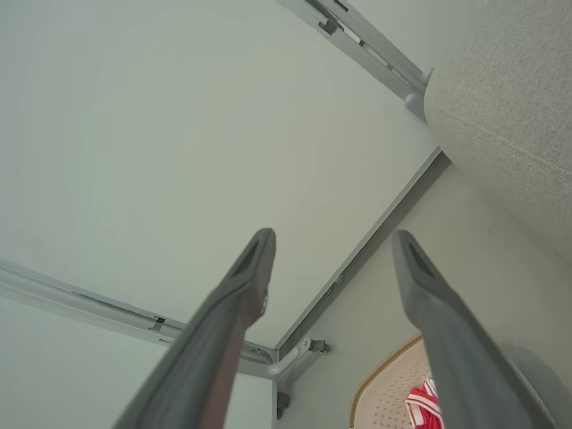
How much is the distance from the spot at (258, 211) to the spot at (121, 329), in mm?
508

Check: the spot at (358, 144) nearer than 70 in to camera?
yes

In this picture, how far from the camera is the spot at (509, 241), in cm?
51.7

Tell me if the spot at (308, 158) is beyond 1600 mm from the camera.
no

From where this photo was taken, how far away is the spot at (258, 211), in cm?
83.3

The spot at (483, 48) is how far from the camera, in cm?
29.8

